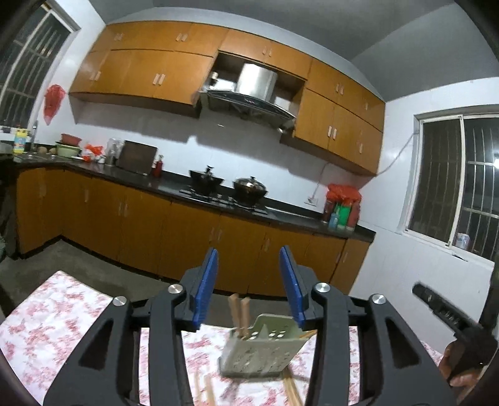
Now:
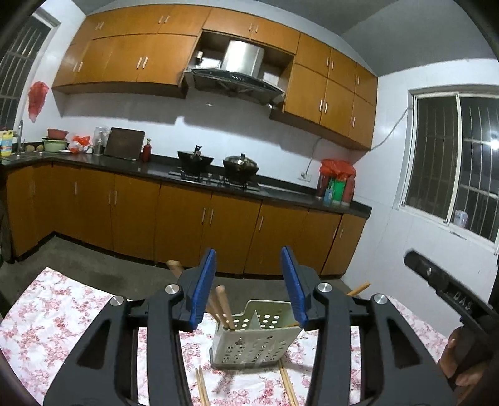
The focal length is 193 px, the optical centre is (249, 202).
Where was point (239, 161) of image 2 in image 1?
[249, 184]
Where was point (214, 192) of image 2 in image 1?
[223, 213]
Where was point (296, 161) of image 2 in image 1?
[303, 185]
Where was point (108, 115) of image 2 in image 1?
[122, 128]
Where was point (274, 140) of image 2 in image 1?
[283, 164]
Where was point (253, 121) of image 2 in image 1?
[263, 145]
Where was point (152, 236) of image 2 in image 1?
[159, 251]
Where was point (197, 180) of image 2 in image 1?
[207, 199]
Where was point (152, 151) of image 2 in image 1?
[164, 168]
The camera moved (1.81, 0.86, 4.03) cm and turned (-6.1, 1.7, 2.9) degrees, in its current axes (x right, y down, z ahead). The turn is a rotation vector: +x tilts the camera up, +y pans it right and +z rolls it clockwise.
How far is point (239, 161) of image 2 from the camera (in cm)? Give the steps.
Match in image 1: (249, 184)
Lens distortion: small
Without the rotation = (249, 184) rotated by (6.1, -1.7, -2.9) degrees = (242, 163)
Shift in x = 242 - 239 = 3 px, too small to triangulate
Estimated depth: about 150.7 cm
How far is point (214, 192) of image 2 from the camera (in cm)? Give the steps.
Match in image 1: (223, 213)
Lens distortion: small
Without the rotation = (223, 213) rotated by (6.1, -1.7, -2.9) degrees = (217, 194)
Shift in x = 217 - 214 = 3 px, too small to triangulate
Estimated depth: about 134.1 cm
